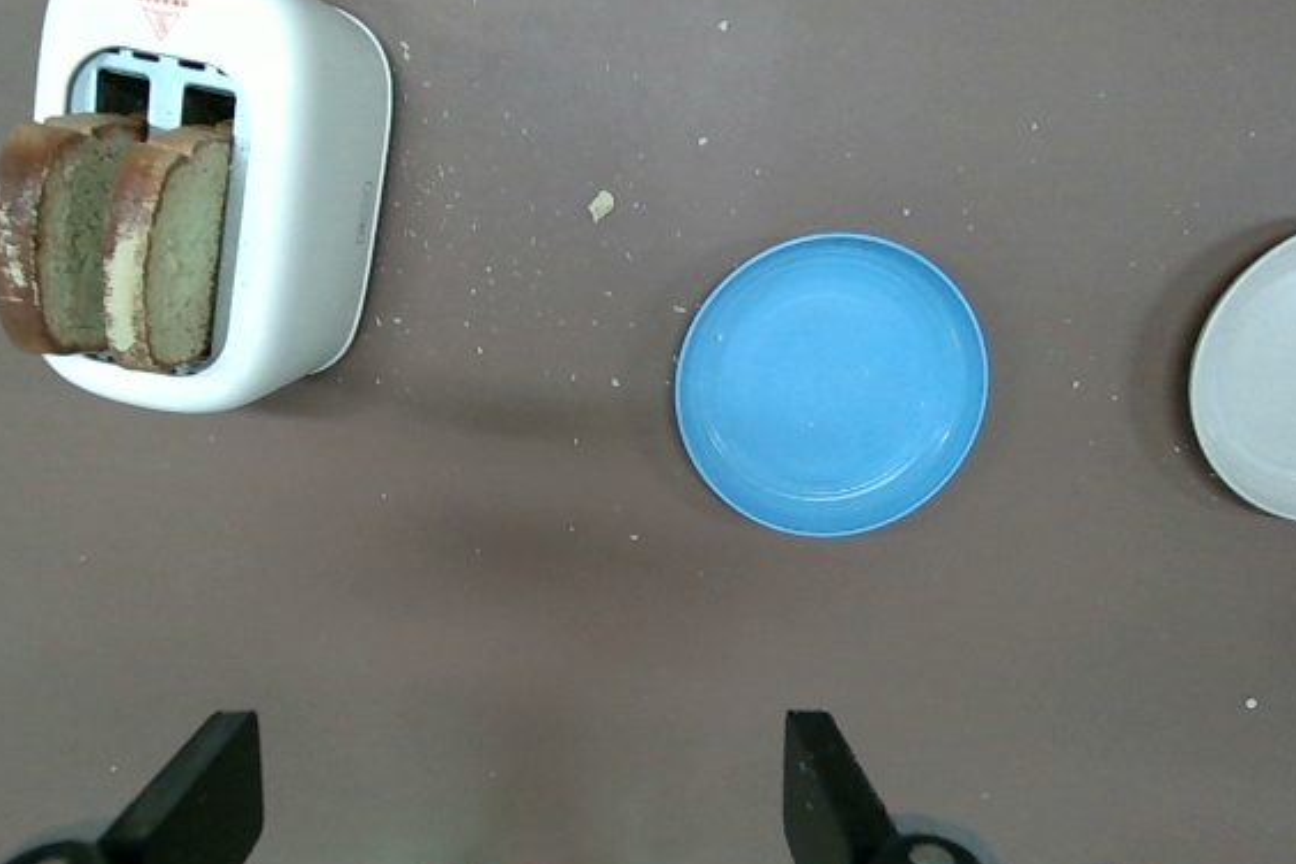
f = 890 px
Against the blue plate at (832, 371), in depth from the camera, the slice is closer.
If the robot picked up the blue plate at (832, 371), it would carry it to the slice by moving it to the left in the frame.
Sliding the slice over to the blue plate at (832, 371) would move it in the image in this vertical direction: down.
